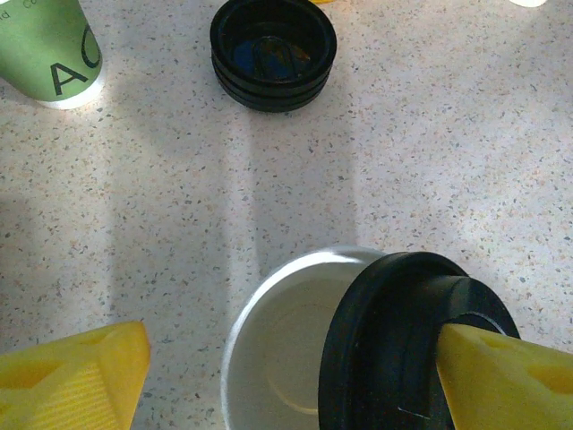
**Question:** Are my finger tips less than 2 cm off from the black lid seen at (407, 350)? True or false?
**Answer:** False.

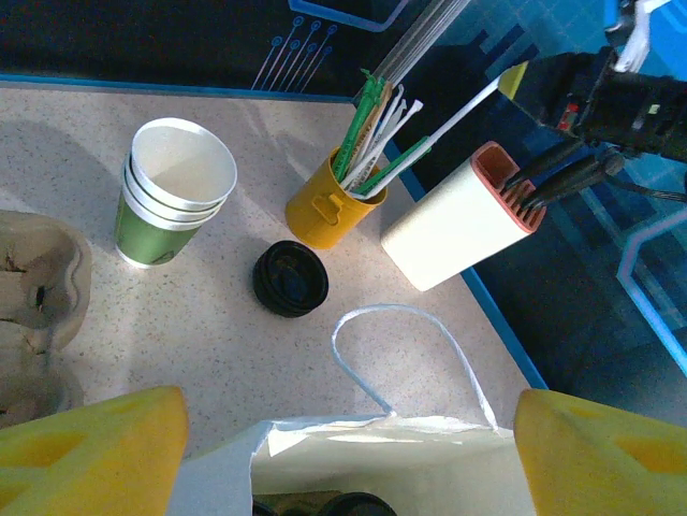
**Question:** Are my finger tips less than 90 cm off from the yellow cup seen at (322, 210)? True or false?
**Answer:** True.

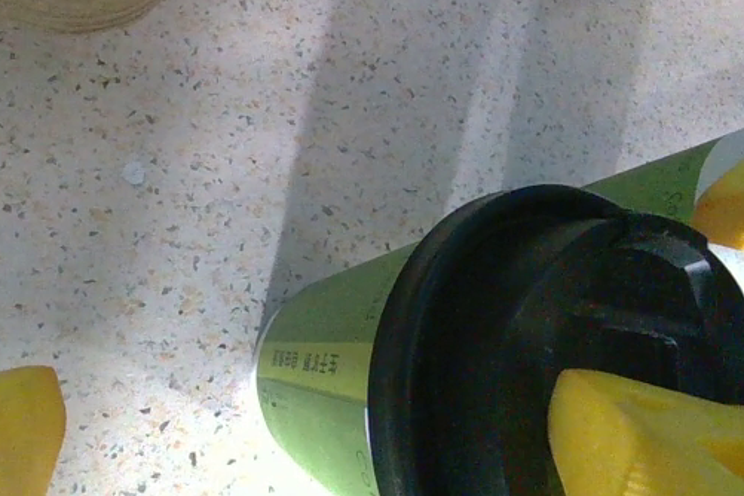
**Question:** Are my finger tips less than 2 cm off from the lidded cup seen at (333, 354)? True or false?
**Answer:** False.

